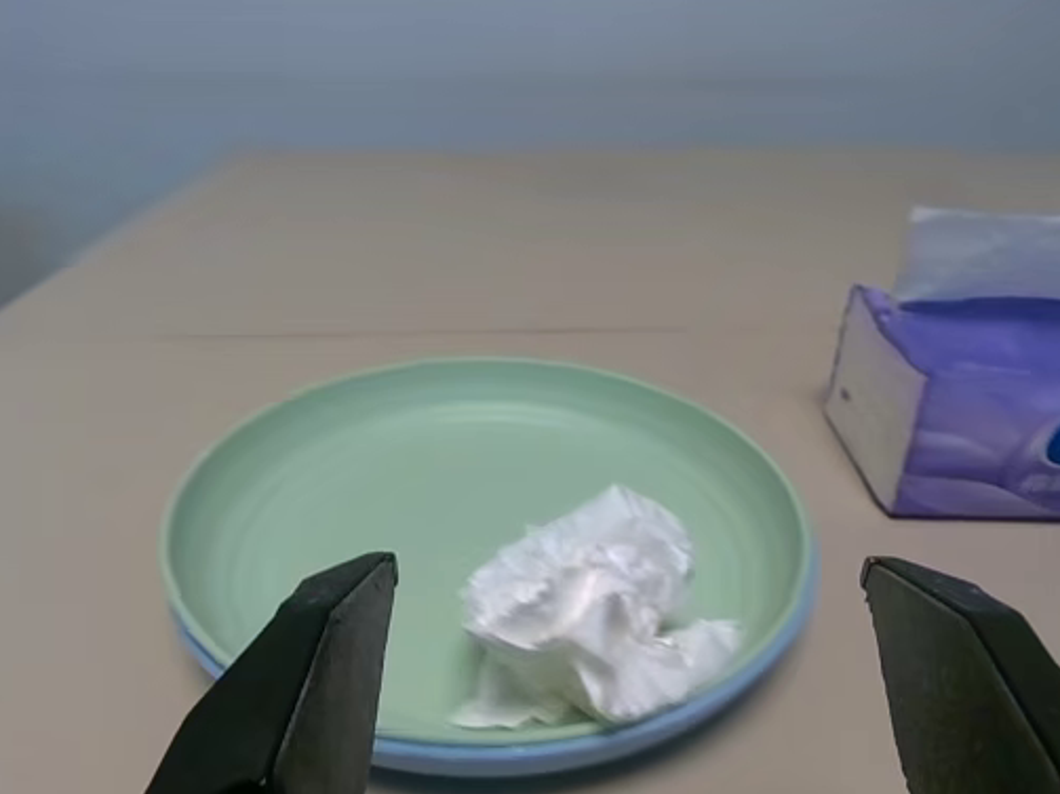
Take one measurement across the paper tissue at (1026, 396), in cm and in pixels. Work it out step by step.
Actual size ~ 10.1 cm
Opposite edges: (1025, 518), (1029, 219)
Size in pixels = sqrt((1029 - 1025)**2 + (518 - 219)**2) = 299 px
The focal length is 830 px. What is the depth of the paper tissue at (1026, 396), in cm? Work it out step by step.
Depth = focal length * actual size / size in pixels = 830 * 10.1 / 299 = 28.0 cm
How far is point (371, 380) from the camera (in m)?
0.320
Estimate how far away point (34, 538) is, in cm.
28.8
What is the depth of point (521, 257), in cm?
58.5
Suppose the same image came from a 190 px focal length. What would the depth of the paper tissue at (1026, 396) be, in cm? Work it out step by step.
Depth = focal length * actual size / size in pixels = 190 * 10.1 / 299 = 6.4 cm
